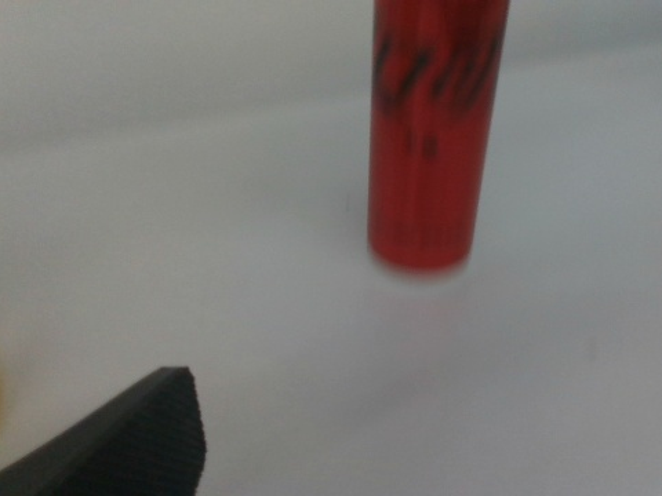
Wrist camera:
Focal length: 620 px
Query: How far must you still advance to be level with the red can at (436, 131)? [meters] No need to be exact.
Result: 0.16
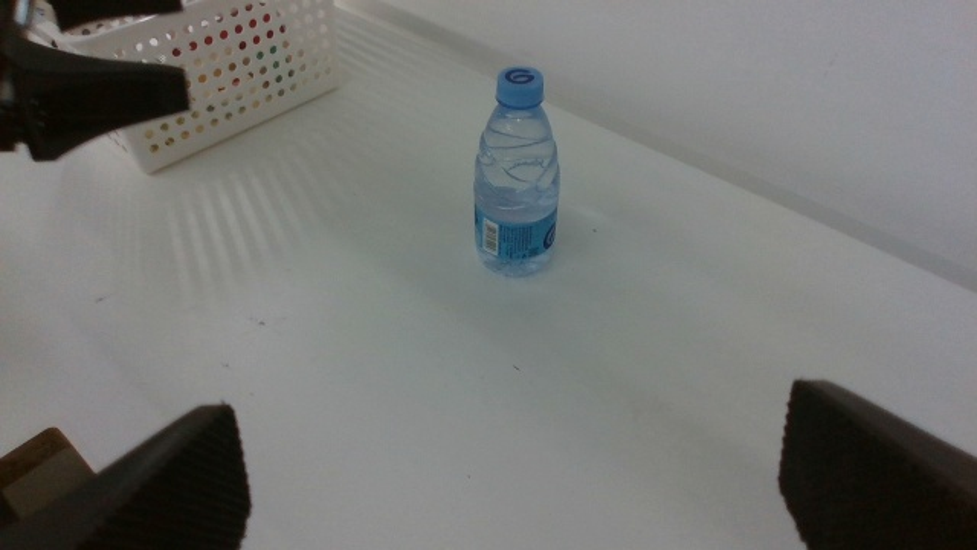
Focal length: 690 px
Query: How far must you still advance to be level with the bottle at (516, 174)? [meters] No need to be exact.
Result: 0.40
